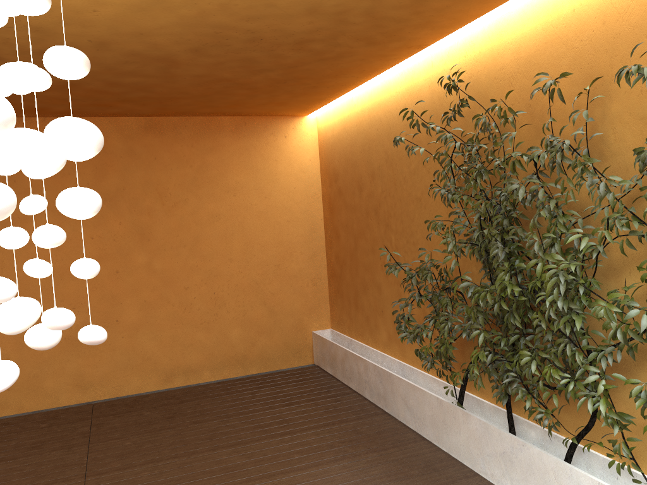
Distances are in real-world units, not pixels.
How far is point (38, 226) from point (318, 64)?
341 cm

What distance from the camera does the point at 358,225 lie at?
5.88m

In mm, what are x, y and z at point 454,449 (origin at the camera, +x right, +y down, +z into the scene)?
(942, 1487, 4027)

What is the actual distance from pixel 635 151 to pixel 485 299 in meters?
1.07

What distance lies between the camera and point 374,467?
396cm

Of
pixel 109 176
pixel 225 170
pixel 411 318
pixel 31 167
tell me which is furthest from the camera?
pixel 225 170

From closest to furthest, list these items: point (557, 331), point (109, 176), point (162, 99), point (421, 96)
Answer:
point (557, 331)
point (421, 96)
point (162, 99)
point (109, 176)

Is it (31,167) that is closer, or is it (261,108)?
(31,167)

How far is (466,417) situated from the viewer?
3.85m

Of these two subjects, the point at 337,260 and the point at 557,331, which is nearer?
the point at 557,331

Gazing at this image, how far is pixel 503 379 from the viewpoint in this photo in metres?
3.47

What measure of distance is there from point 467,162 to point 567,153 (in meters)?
0.96

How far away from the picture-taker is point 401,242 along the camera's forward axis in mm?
5033

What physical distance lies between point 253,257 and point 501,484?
3816 millimetres

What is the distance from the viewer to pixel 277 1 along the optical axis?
10.0 feet

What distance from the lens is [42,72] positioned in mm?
1374

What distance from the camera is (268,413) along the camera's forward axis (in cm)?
520

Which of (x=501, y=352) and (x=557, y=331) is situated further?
(x=501, y=352)

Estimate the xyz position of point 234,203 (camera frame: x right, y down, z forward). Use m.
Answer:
(-1.03, -0.45, 6.44)

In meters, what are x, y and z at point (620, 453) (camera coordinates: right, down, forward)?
(1.44, 1.02, 2.72)

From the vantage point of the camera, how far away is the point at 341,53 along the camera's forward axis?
13.7 feet

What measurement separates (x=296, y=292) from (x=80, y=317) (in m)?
2.39

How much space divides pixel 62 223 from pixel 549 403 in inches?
192
